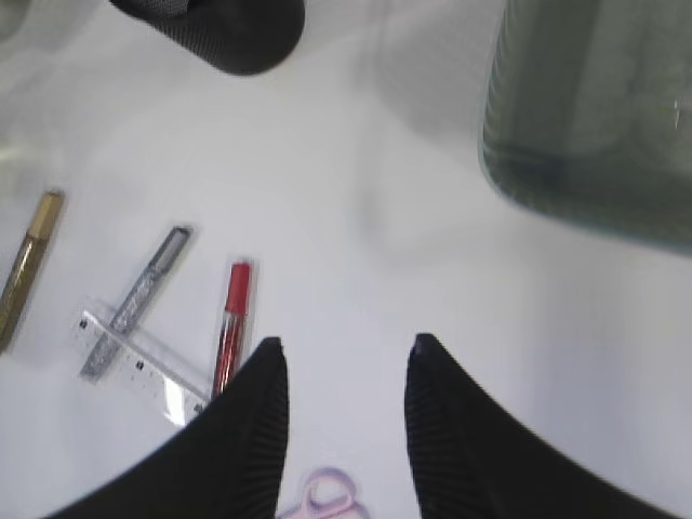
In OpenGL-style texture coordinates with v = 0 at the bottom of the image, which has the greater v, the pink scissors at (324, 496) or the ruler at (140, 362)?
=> the ruler
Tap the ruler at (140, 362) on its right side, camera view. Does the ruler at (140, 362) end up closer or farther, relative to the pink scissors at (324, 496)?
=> farther
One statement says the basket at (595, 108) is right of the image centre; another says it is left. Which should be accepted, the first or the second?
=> the first
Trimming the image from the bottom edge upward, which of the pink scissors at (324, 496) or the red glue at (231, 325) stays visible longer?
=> the red glue
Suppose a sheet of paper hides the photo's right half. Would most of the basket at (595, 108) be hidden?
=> yes
